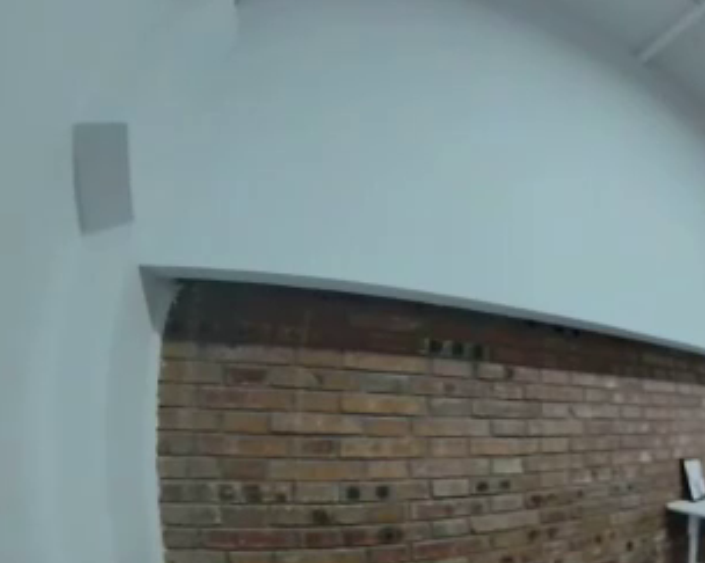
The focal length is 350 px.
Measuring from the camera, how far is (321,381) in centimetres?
89.0

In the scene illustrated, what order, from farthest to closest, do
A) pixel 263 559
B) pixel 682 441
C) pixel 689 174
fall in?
pixel 689 174 → pixel 682 441 → pixel 263 559

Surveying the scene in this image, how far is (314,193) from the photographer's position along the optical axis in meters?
0.900

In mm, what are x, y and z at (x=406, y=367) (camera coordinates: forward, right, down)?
(910, 133, 219)

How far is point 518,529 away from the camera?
2.406ft

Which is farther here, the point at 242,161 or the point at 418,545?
the point at 242,161

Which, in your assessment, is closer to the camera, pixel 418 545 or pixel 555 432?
pixel 418 545

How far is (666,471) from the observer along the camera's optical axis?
777 millimetres

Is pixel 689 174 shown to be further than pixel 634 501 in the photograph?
Yes

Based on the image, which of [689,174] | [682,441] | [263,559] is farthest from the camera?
[689,174]

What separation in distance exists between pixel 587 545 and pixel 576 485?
0.221m

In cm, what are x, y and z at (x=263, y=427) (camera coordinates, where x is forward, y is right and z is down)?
(84.6, -23.1, 33.0)

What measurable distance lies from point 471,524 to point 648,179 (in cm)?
142.9

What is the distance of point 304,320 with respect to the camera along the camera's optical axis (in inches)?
37.15

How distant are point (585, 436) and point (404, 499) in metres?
0.610

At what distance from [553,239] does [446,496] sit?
796 millimetres

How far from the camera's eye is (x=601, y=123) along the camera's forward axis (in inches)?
44.91

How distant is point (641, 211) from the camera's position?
1.018m

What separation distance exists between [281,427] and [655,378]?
1271 millimetres

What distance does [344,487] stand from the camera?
0.793m

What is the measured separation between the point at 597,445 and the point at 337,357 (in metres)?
0.849

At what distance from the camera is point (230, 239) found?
0.851 metres

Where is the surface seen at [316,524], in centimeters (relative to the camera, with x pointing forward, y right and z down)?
(75.8, -13.3, 56.2)
